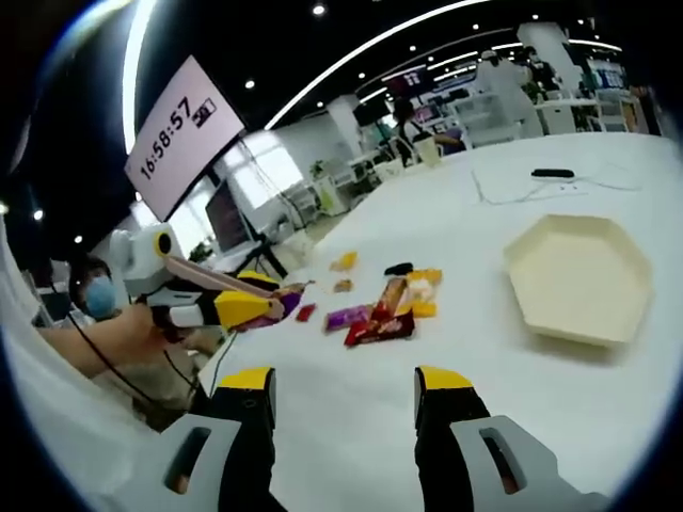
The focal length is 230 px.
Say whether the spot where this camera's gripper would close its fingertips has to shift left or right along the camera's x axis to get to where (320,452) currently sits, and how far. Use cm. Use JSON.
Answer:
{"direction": "left", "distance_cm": 3.7}

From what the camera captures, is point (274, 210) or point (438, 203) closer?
point (438, 203)

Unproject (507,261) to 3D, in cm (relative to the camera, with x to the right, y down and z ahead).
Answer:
(19.5, -0.4, 22.2)

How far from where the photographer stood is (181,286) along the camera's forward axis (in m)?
0.19

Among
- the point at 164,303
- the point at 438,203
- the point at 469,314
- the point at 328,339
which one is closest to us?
the point at 164,303

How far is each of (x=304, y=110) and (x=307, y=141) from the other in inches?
33.97

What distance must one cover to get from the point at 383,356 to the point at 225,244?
792 millimetres

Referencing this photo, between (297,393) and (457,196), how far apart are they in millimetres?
529

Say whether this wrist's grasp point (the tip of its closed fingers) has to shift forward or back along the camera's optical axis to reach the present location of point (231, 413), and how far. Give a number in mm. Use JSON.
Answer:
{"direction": "back", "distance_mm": 70}

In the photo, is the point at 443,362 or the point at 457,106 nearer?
the point at 443,362

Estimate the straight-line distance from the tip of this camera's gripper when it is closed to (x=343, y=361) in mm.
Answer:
160

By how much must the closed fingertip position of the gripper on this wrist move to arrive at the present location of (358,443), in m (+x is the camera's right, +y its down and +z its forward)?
(0.001, 0.116, 0.040)

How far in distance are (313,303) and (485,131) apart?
5.990 ft

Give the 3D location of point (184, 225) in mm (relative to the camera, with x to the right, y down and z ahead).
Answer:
(-2945, -720, 3324)

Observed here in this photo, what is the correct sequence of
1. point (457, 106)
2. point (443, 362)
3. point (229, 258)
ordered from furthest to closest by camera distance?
point (457, 106) → point (229, 258) → point (443, 362)

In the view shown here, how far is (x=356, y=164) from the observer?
3499 millimetres

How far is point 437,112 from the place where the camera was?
83.71 inches

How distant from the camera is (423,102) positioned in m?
2.11

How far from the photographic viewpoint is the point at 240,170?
4156 mm

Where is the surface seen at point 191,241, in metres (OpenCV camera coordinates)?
(-2.789, -0.424, 3.404)

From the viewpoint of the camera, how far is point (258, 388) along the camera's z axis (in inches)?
3.05

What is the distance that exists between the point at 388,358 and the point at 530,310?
0.557 ft

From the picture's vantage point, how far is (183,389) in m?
0.61

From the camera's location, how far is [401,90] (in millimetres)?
2016

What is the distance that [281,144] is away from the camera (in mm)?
4441

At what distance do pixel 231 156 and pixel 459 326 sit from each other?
5.14 m

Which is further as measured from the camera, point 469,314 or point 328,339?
point 328,339
